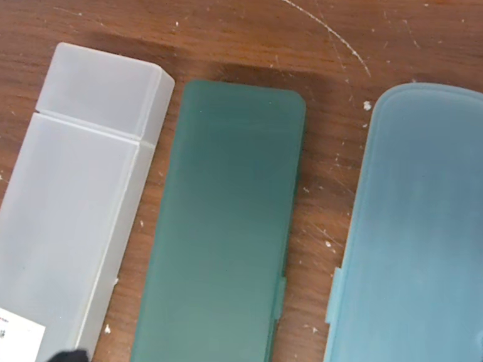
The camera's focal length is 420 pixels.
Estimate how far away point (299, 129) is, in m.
0.228
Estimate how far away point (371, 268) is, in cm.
21.3
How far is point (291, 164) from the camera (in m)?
0.225
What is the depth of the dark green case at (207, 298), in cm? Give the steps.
Physical size ≈ 7.3 cm
Edges: (144, 288), (280, 311)
Size in the image = √((280 − 144)² + (311 − 288)²) = 138 px
Distance from the camera = focal length × physical size / size in the image = 420 × 7.3 / 138 = 22.2 cm
